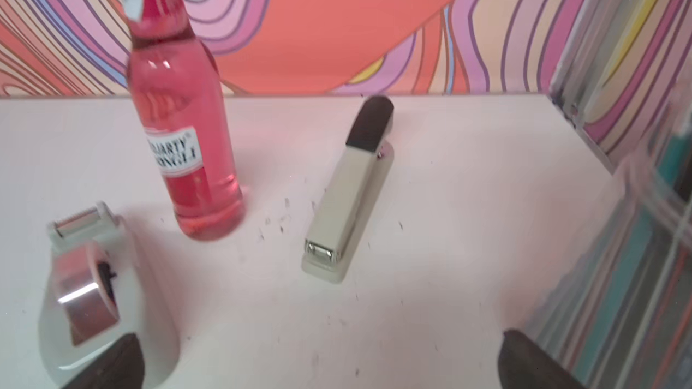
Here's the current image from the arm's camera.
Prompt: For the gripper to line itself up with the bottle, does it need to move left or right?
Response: left

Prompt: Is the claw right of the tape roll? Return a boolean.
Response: True

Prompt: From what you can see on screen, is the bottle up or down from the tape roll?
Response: up

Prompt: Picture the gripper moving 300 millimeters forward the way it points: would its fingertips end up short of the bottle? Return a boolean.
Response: False

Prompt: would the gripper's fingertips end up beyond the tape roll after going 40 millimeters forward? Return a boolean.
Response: False

